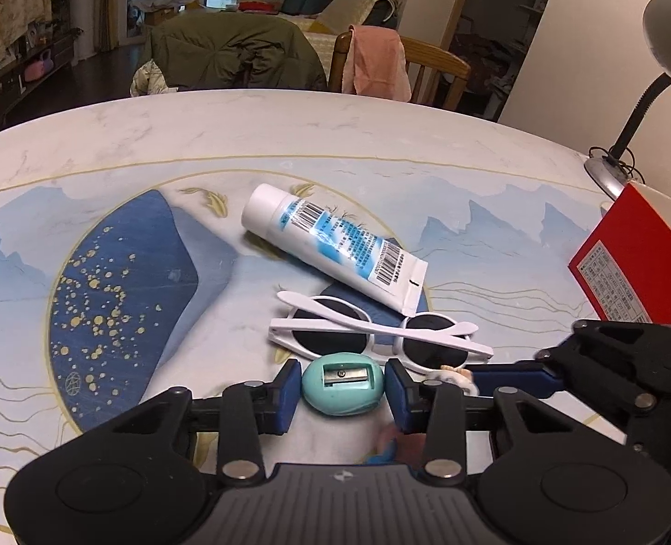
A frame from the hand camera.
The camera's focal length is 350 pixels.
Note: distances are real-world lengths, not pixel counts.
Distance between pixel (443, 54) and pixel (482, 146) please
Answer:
73.0 centimetres
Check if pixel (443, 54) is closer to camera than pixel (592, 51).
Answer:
No
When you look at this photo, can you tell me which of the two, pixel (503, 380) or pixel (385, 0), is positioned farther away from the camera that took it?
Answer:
Pixel (385, 0)
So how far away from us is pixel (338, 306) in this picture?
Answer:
20.4 centimetres
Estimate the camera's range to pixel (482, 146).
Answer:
43.8 centimetres
